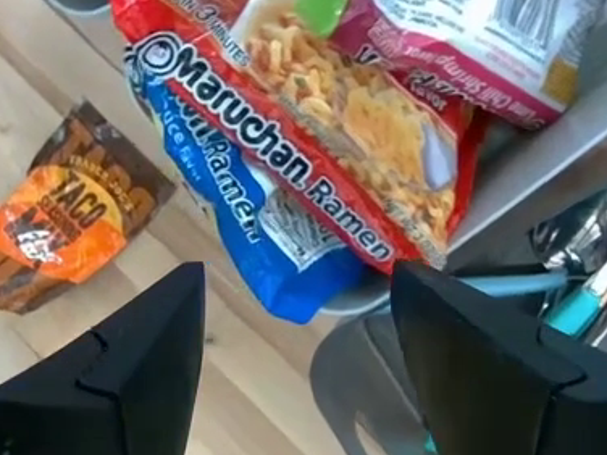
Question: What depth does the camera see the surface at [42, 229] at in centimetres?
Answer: The surface at [42, 229] sits 28.6 cm from the camera.

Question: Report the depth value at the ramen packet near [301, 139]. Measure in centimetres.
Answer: The estimated depth of the ramen packet near [301, 139] from the camera is 16.0 cm.

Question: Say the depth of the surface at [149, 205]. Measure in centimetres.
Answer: The camera is separated from the surface at [149, 205] by 29.2 cm.

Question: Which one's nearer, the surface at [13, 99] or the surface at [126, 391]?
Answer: In the comparison between the surface at [13, 99] and the surface at [126, 391], the closer to the camera is the surface at [126, 391].

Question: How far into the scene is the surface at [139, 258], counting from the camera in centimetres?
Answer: The z-distance from the camera to the surface at [139, 258] is 30.0 cm.

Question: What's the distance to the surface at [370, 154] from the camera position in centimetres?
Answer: Measured from the camera, the surface at [370, 154] is 16.0 cm away.

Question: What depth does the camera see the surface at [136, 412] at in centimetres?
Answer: In camera coordinates, the surface at [136, 412] has a depth of 6.4 cm.

